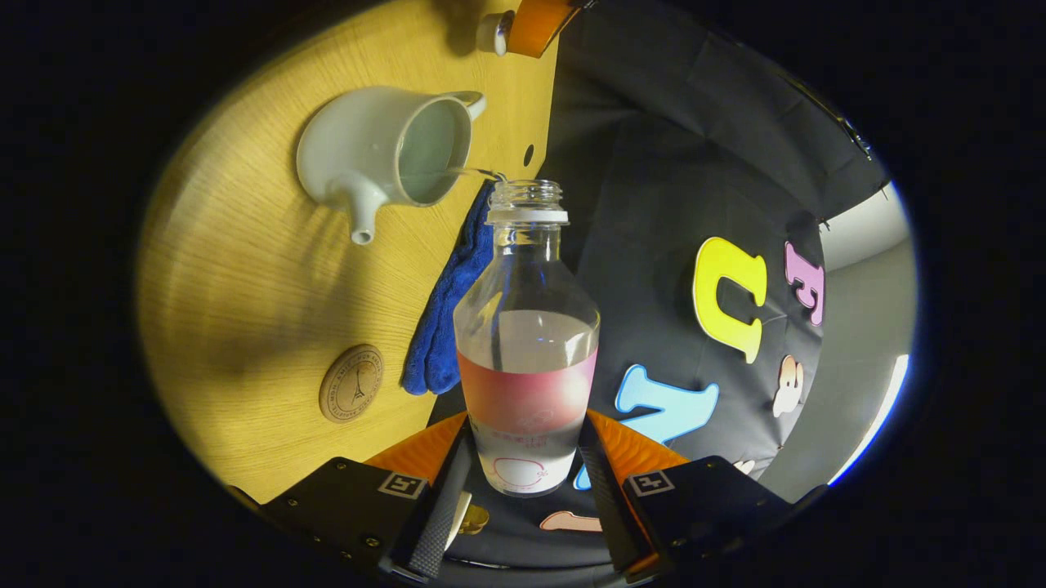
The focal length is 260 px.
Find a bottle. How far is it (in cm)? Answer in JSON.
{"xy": [525, 311], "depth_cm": 9.0}
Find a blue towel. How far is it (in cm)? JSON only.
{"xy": [430, 366], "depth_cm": 32.8}
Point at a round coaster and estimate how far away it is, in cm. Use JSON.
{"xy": [350, 385], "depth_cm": 19.5}
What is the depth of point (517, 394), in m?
0.09
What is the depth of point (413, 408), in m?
0.40
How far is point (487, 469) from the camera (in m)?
0.12
